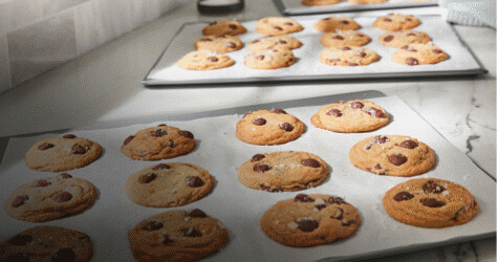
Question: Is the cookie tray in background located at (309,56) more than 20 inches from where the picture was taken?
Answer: yes

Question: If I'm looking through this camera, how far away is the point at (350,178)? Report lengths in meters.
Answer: 0.705

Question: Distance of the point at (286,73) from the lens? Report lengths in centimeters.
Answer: 92.9

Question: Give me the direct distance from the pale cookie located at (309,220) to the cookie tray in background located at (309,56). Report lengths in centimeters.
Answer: 39.9

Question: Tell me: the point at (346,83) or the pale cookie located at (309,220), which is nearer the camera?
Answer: pale cookie located at (309,220)

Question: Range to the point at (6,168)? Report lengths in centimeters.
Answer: 72.8

